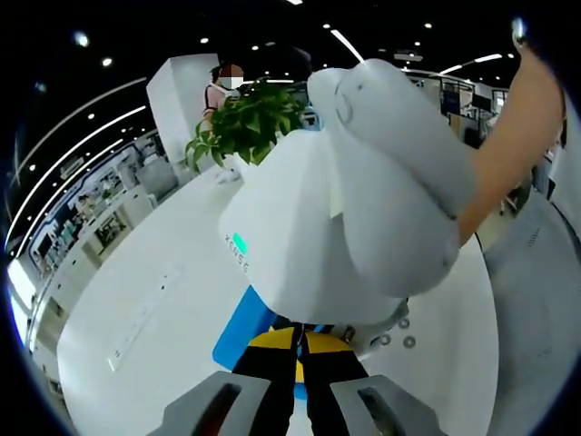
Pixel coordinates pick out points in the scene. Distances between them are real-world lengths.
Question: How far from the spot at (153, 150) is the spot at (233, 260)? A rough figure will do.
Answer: 212 inches.

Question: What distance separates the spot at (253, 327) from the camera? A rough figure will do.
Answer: 9 inches.

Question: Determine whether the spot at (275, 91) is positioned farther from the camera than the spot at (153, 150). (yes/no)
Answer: No.

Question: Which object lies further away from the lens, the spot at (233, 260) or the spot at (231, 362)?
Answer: The spot at (233, 260).

